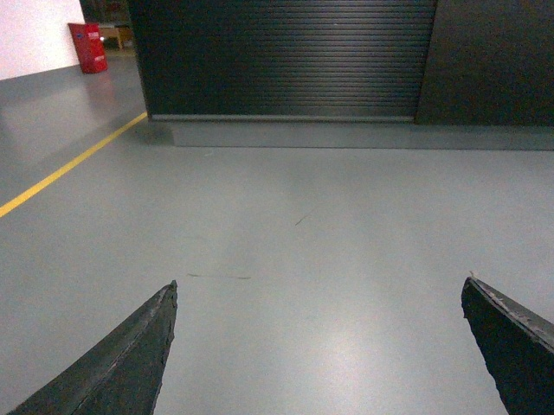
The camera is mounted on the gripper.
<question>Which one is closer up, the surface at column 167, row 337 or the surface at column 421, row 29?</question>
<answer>The surface at column 167, row 337.</answer>
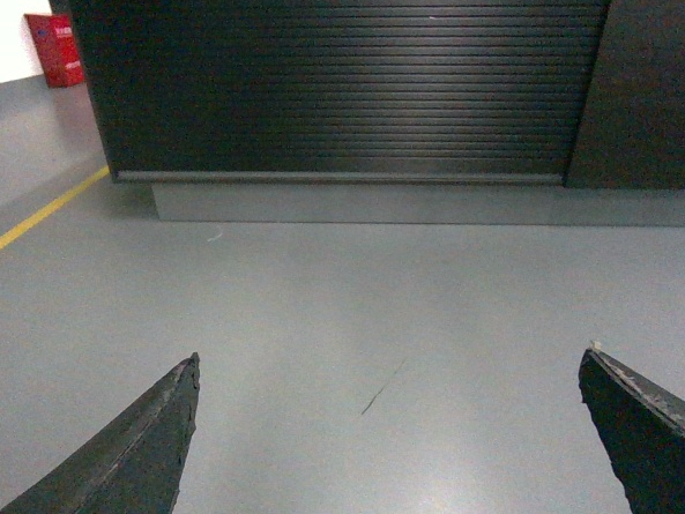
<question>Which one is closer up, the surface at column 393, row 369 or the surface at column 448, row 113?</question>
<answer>The surface at column 393, row 369.</answer>
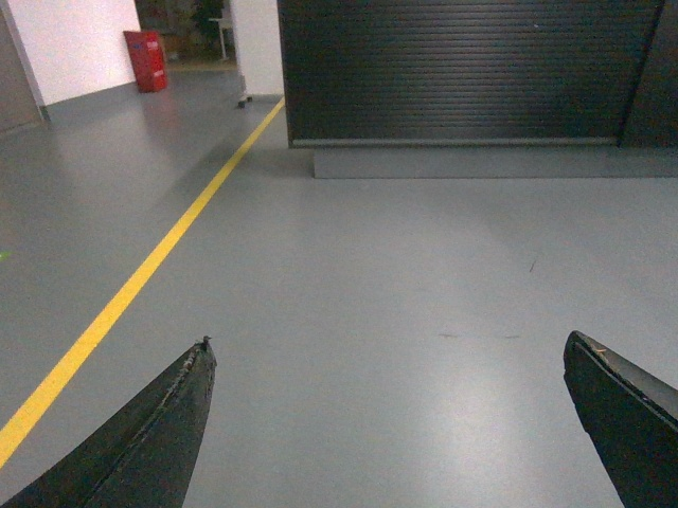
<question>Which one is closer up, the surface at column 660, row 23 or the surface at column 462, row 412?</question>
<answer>The surface at column 462, row 412.</answer>
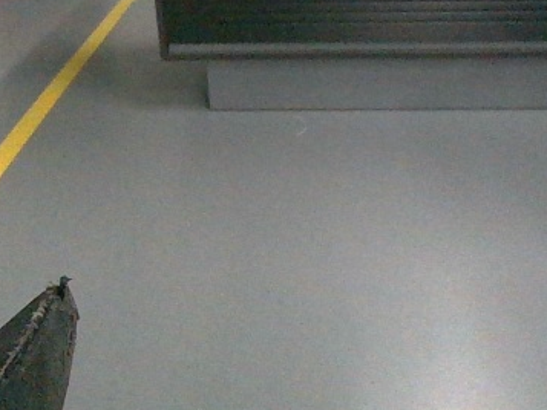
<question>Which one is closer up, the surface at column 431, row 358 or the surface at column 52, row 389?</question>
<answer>The surface at column 52, row 389.</answer>
